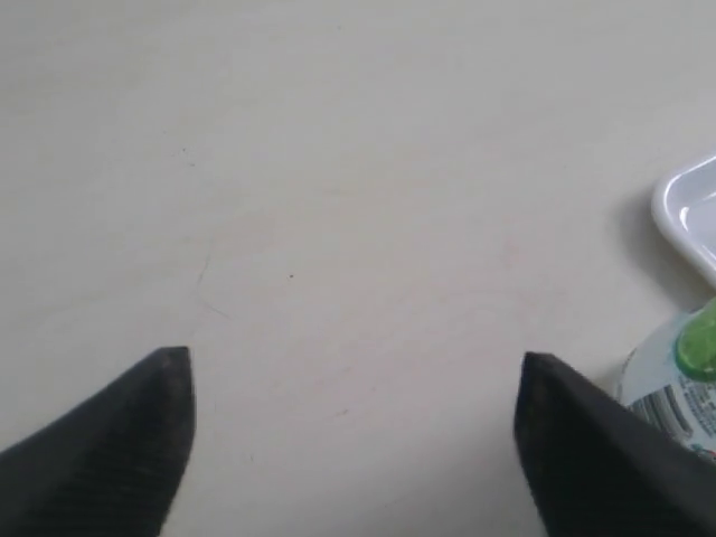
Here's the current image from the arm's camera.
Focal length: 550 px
> The point at x=65, y=330 is how far from the camera, in cm?
approximately 23.4 centimetres
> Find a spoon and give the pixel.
The camera can't see the spoon from here.
> The bottle at x=677, y=386 and the point at x=197, y=346: how much farther off is the second one, in cm?
approximately 5.7 centimetres
